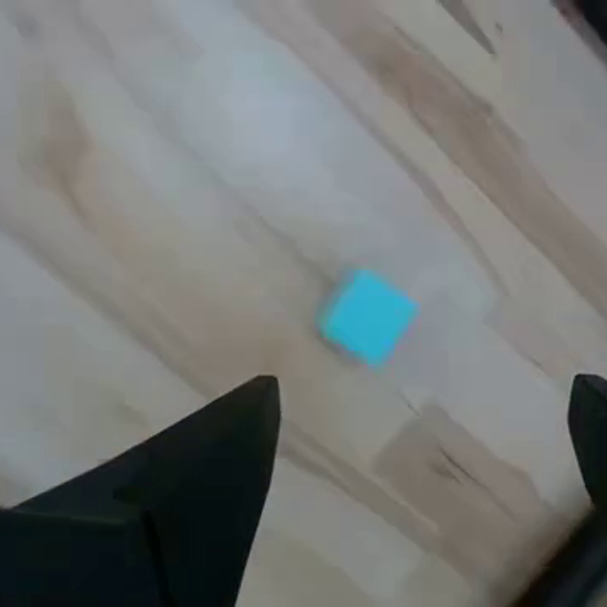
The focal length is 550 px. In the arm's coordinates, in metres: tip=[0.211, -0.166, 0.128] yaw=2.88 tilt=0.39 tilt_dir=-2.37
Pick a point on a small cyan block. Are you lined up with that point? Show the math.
Small cyan block: pixel (368, 317)
Spot straight below the gripper: (344, 345)
Gap right in the picture ~ 0.010 m
Gap up in the picture ~ 0.011 m
Picture right, in the arm's axes = (cos(yaw), sin(yaw)) = (cos(2.88), sin(2.88)) = (-0.966, 0.259)
Picture up, in the arm's axes = (-sin(yaw), cos(yaw)) = (-0.259, -0.966)
Move = gap right * picture right + gap up * picture up = 0.010 * (-0.966, 0.259) + 0.011 * (-0.259, -0.966) = (-0.013, -0.008) m
Target = tip + move = (0.211, -0.166) + (-0.013, -0.008) = (0.198, -0.174) m
Length of the move = sqrt((-0.013)**2 + (-0.008)**2) = 0.015 m
Lined up (within 0.02 m)? 0.015 < 0.02, so yes
